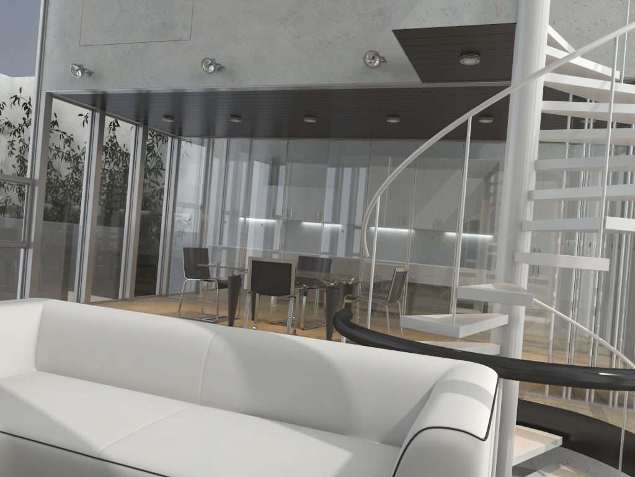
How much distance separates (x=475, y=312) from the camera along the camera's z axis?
7.49 meters

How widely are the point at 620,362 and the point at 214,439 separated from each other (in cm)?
373

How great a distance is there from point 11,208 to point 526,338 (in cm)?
662

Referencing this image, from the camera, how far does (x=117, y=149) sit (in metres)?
8.05

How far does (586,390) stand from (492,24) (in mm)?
3025

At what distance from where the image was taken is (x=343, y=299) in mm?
6492

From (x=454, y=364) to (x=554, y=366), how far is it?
21.8 inches

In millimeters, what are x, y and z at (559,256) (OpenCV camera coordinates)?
(1155, 84, 2623)

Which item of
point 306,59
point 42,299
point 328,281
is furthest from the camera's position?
point 328,281

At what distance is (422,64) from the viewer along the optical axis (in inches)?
180

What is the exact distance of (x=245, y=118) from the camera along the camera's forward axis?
731 cm

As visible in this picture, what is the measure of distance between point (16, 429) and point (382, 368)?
1.44 metres

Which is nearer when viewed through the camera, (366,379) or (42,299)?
(366,379)

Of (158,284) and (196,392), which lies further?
(158,284)

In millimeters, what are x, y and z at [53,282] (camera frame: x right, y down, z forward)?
(-3423, 575, 7134)

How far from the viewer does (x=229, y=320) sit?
272 inches

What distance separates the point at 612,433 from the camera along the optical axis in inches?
158

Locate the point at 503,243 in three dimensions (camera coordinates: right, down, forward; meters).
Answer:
(1.21, 0.03, 3.56)

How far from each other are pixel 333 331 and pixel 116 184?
3853 mm

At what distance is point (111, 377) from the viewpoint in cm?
274

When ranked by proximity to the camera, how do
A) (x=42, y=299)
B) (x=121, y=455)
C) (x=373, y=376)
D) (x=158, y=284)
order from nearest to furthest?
(x=121, y=455) < (x=373, y=376) < (x=42, y=299) < (x=158, y=284)

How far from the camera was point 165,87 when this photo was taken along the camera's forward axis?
605 cm
